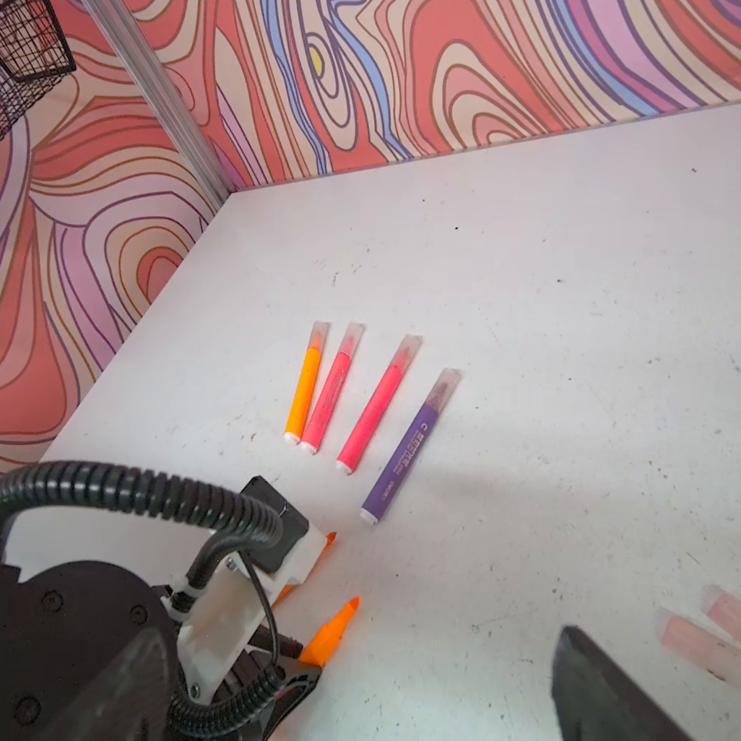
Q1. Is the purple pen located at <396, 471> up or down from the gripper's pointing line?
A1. Move the gripper down.

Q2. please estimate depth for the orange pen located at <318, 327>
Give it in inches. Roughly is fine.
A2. 20 inches.

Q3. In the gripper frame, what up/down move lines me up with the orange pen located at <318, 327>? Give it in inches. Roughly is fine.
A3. Shift 4 inches down.

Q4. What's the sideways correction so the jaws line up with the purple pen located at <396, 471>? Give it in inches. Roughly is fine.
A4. Right by 1 inch.

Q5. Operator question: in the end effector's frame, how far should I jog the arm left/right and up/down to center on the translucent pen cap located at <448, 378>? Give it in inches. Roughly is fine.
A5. You'd move 3 inches right and 4 inches down.

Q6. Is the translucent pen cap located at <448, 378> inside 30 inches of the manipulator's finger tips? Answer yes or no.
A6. Yes.

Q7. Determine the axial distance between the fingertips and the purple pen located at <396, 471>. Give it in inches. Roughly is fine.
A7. 10 inches.

